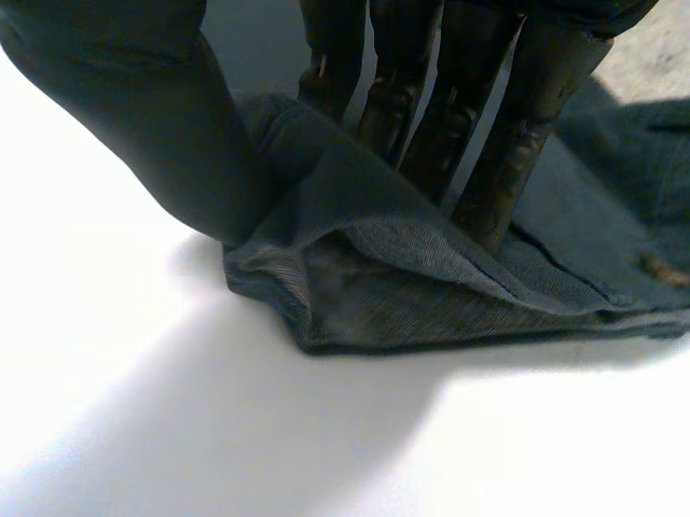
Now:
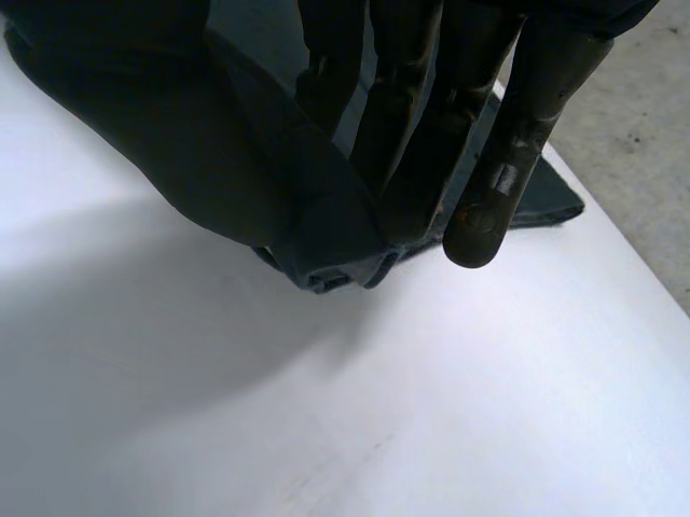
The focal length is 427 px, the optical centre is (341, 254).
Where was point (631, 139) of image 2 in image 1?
[663, 59]
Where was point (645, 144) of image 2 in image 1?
[679, 59]
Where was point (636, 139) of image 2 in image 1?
[668, 57]
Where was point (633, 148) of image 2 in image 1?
[668, 66]
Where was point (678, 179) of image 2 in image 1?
out of view
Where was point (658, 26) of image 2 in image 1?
out of view
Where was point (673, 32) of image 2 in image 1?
out of view
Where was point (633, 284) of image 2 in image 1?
out of view
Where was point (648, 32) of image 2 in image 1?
out of view
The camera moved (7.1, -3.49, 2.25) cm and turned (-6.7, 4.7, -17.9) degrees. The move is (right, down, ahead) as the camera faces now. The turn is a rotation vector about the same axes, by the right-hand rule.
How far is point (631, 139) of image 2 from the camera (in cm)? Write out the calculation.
In image 1: (663, 59)
Lens distortion: small
Without the rotation = (663, 59) rotated by (6.7, -4.7, 17.9) degrees = (675, 115)
Disparity in x = 675 - 631 = 44 px
Pixels from centre = 675 - 341 = 334 px
Depth = (focal length · move right - pixels from centre · move ahead) / disparity = (427 · 7.1 - 334 · 2.25) / 44 = (3031.7 - 751.5) / 44 = 2280.2 / 44 = 51.8 cm
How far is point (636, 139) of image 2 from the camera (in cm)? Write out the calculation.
In image 1: (668, 57)
Lens distortion: small
Without the rotation = (668, 57) rotated by (6.7, -4.7, 17.9) degrees = (680, 115)
Disparity in x = 680 - 636 = 44 px
Pixels from centre = 680 - 341 = 339 px
Depth = (focal length · move right - pixels from centre · move ahead) / disparity = (427 · 7.1 - 339 · 2.25) / 44 = (3031.7 - 762.75) / 44 = 2268.95 / 44 = 51.6 cm
